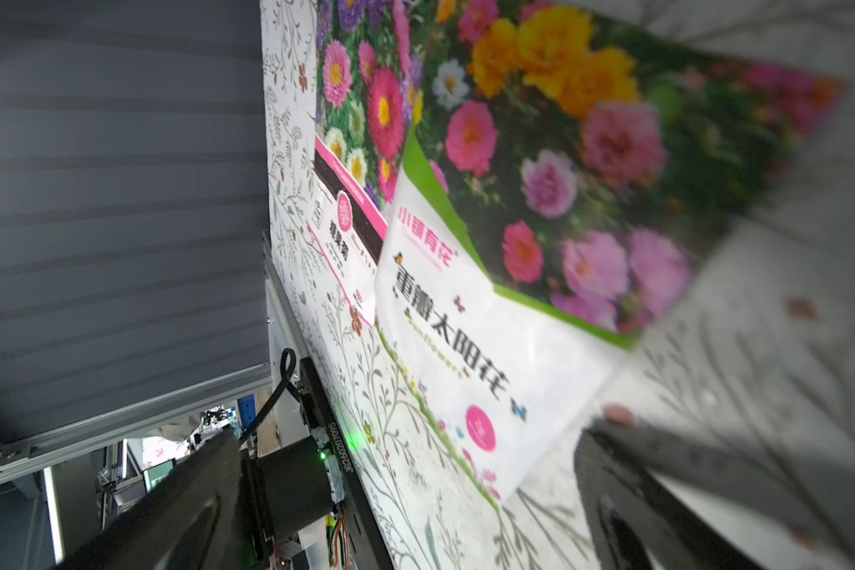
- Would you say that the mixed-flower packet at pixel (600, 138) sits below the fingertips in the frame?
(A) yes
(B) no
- (B) no
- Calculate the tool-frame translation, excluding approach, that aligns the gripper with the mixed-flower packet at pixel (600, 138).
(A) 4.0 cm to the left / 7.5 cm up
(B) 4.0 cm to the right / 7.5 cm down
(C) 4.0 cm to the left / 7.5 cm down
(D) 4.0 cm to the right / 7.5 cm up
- (D) 4.0 cm to the right / 7.5 cm up
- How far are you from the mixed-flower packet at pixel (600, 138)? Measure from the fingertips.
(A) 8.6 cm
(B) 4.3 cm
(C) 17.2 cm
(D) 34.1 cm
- (A) 8.6 cm
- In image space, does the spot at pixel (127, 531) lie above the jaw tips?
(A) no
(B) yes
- (A) no
